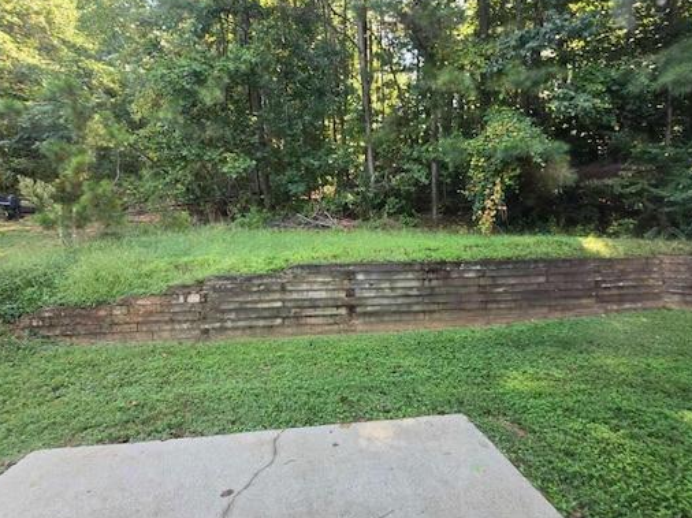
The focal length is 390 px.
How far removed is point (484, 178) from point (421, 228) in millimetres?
1280

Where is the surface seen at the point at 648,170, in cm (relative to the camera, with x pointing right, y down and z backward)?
(438, -129, -544)

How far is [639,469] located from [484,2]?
7785mm

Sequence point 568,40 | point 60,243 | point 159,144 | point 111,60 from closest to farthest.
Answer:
point 60,243 < point 568,40 < point 159,144 < point 111,60

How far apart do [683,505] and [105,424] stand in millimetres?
2879

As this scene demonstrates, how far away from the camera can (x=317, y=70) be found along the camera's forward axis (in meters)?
7.40

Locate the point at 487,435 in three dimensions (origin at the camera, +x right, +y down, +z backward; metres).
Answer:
(0.77, 0.96, -2.12)

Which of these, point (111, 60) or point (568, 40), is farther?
point (111, 60)

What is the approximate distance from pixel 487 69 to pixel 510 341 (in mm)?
4434

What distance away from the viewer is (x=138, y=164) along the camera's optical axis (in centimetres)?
771

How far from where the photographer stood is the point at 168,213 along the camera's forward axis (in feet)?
22.7

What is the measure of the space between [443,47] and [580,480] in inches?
254

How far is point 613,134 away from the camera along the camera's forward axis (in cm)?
618

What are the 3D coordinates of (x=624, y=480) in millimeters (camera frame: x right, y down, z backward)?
(1262, 1000, -1751)

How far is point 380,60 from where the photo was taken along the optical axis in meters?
7.60

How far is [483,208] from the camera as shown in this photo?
20.0 ft

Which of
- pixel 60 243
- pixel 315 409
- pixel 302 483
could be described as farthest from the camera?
pixel 60 243

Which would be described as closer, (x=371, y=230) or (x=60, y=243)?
(x=60, y=243)

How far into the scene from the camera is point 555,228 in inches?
253

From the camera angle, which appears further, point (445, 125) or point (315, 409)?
point (445, 125)

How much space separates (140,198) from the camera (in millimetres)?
7199

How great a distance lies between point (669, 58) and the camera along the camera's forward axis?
501 cm

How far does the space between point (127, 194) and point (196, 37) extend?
9.72 ft
